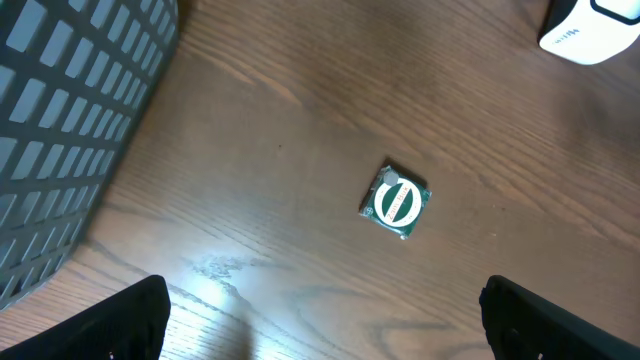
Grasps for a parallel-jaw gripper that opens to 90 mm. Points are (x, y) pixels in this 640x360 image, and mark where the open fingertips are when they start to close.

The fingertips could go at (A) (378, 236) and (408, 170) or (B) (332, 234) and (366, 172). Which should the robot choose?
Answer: A

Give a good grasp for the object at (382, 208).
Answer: [[362, 184], [421, 219]]

